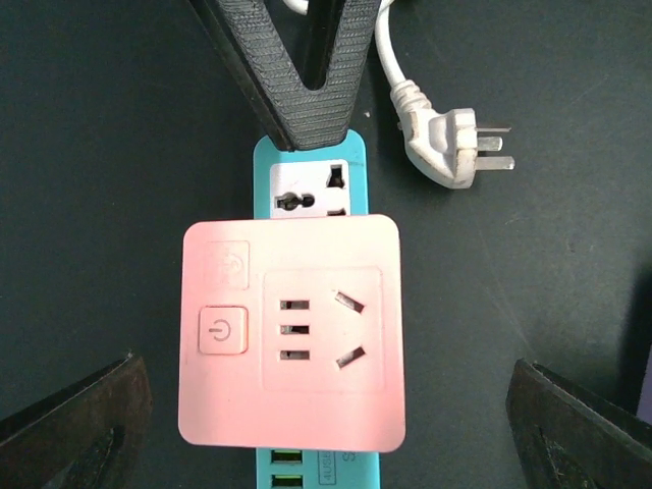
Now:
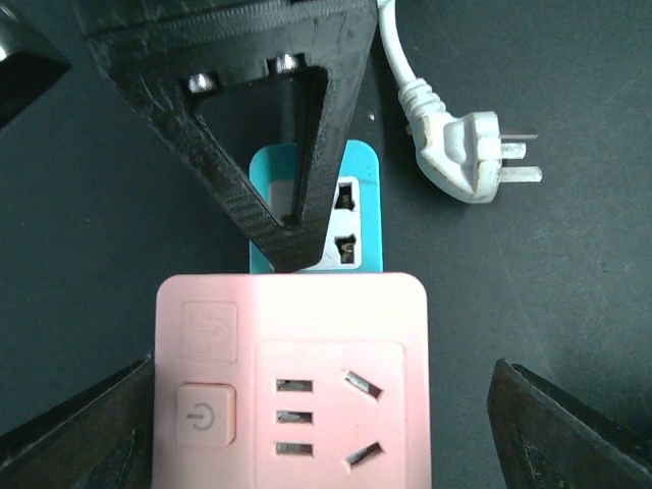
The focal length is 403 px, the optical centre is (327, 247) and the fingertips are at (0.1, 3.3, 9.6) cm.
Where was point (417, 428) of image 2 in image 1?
[391, 334]
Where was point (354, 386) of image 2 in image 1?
[342, 304]
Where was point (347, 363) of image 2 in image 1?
[337, 285]
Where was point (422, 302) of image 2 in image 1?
[395, 237]
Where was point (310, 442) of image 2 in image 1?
[307, 349]
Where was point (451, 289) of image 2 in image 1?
[437, 266]
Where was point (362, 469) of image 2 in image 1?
[348, 368]
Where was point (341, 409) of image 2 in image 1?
[331, 321]
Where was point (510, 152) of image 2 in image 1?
[489, 144]
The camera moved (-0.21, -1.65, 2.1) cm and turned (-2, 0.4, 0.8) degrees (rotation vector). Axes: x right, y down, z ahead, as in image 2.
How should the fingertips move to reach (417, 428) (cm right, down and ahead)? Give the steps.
In image 1: (391, 334)
Lens distortion: small
Without the rotation = (391, 334) rotated by (2, -0.4, -0.8) degrees = (389, 318)
Disparity in y = 318 - 428 = -110 px
Pixels from centre = 318 - 247 = 71 px
Depth = (focal length * move down - pixels from centre * move ahead) / disparity = (403 * (-1.65) - 71 * 2.1) / (-110) = (-664.95 - 149.1) / (-110) = -814.05 / (-110) = 7.4 cm
Right of the camera = (x - centre x) * depth / focal length = (417 - 327) * 7.4 / 403 = 1.7 cm
Down from the camera = (y - centre y) * depth / focal length = (428 - 247) * 7.4 / 403 = 3.3 cm
Offset = (right, down, depth) - fingertips = (1.7, 3.3, 7.4) - (0.1, 3.3, 9.6) = (1.6, 0.0, -2.2) cm
Between the fingers? yes
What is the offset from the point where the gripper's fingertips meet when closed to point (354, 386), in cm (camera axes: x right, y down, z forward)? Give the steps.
In image 1: (342, 304)
Lens distortion: small
Without the rotation = (342, 304) rotated by (2, -0.4, -0.8) degrees = (340, 290)
Disparity in y = 290 - 386 = -96 px
Pixels from centre = 290 - 247 = 43 px
Depth = (focal length * move down - pixels from centre * move ahead) / disparity = (403 * (-1.65) - 43 * 2.1) / (-96) = (-664.95 - 90.3) / (-96) = -755.25 / (-96) = 7.9 cm
Right of the camera = (x - centre x) * depth / focal length = (354 - 327) * 7.9 / 403 = 0.5 cm
Down from the camera = (y - centre y) * depth / focal length = (386 - 247) * 7.9 / 403 = 2.7 cm
Offset = (right, down, depth) - fingertips = (0.5, 2.7, 7.9) - (0.1, 3.3, 9.6) = (0.4, -0.6, -1.7) cm
Between the fingers? maybe
